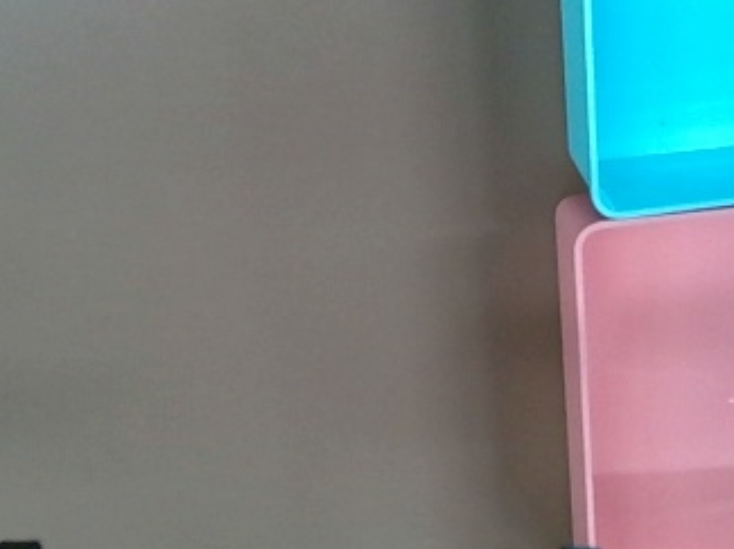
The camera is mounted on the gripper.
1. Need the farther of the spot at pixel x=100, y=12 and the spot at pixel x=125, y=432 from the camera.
It's the spot at pixel x=125, y=432.
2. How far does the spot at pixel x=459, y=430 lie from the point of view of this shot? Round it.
About 24in from the camera.
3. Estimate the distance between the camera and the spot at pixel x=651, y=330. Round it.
Close to 23in.
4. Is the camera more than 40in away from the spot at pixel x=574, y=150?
No
